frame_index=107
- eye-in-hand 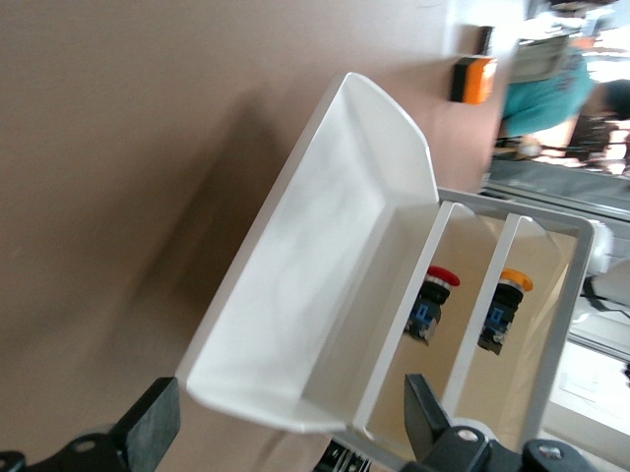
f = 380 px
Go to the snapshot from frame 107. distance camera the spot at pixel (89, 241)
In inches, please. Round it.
10in

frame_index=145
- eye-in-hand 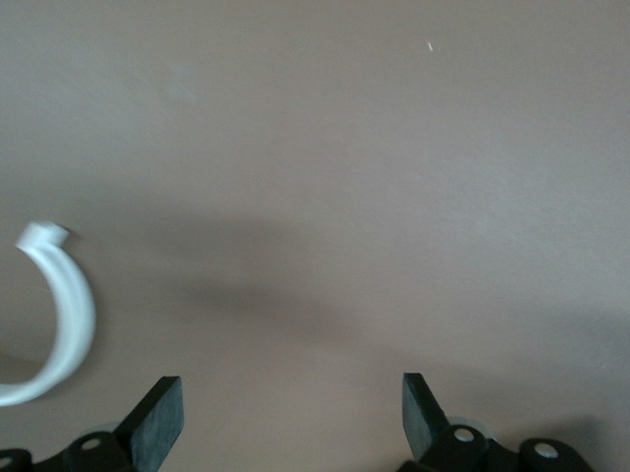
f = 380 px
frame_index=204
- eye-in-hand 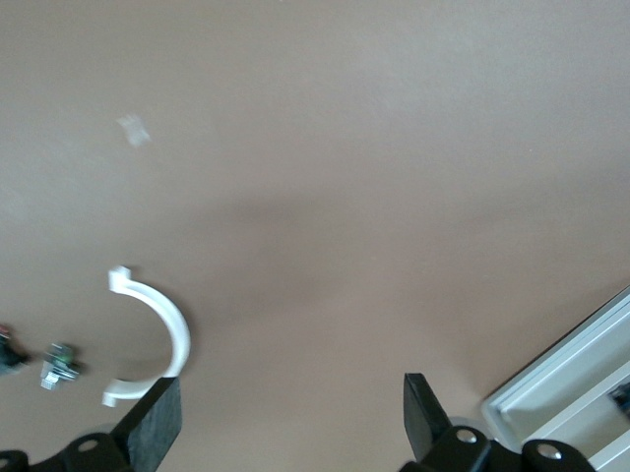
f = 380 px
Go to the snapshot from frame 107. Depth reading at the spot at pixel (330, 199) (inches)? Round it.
14in

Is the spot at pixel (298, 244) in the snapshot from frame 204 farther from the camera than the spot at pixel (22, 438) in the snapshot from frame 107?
Yep

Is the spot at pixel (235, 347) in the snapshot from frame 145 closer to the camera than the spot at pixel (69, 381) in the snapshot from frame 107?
Nope

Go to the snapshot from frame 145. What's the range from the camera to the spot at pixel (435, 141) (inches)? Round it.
13in

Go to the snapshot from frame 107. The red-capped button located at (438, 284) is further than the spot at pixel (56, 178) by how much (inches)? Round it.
7in

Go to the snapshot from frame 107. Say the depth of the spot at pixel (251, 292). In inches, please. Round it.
12in

